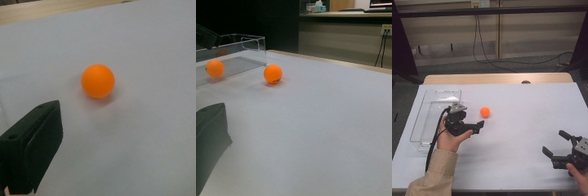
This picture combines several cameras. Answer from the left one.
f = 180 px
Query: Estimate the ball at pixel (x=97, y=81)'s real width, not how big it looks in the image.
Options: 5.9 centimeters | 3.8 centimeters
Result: 3.8 centimeters
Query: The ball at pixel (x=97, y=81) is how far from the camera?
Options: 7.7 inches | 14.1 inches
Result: 7.7 inches
